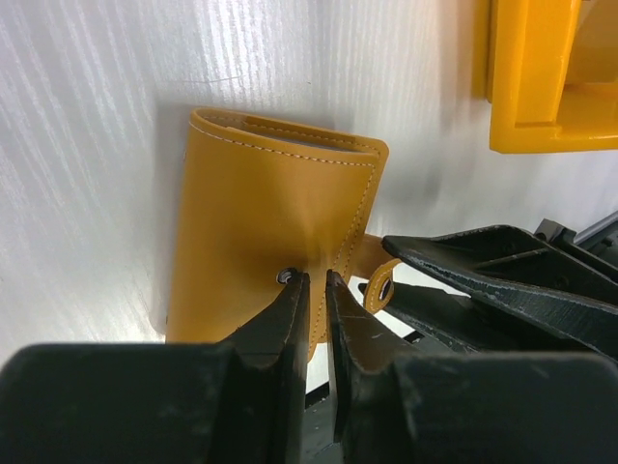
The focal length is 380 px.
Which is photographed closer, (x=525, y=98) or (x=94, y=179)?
(x=94, y=179)

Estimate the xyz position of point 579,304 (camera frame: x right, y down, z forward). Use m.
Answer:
(0.100, 0.027, 0.140)

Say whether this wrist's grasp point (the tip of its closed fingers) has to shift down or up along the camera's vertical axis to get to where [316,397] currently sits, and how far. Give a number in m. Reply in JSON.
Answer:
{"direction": "down", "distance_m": 0.099}

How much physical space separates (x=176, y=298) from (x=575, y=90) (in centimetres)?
21.4

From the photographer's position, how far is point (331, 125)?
16.2cm

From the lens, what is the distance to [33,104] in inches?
4.07

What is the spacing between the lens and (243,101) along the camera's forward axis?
0.136 meters

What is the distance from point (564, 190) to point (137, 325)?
354 millimetres

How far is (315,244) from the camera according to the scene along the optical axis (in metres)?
0.143

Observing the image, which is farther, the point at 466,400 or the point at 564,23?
the point at 564,23

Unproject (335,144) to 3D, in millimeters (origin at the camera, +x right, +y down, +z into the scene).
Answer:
(8, -34, 146)

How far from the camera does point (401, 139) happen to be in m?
0.190

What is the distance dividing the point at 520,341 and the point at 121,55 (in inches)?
7.78

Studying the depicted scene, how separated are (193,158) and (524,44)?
14.1 cm

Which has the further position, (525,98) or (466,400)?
(525,98)

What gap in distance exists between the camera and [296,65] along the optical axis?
0.140 meters

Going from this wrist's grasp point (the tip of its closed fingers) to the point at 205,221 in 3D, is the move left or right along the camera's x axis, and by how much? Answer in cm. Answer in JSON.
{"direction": "left", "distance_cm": 3.9}

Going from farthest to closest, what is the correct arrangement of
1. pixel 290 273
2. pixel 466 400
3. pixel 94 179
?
pixel 290 273
pixel 94 179
pixel 466 400

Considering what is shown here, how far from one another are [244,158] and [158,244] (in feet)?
0.175

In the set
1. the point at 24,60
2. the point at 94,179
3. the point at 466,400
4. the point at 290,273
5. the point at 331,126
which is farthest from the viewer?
the point at 331,126

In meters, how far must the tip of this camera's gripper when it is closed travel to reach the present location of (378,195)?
0.072

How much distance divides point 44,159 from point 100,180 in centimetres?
1.6

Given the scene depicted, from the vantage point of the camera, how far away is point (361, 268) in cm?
16.4

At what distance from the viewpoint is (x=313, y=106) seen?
0.153 meters

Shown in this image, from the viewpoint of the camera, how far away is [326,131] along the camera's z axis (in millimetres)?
144

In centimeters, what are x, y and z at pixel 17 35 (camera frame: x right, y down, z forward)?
(-7.5, -5.0, 9.5)

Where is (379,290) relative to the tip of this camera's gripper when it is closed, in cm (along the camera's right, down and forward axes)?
(2.5, 0.4, 0.2)
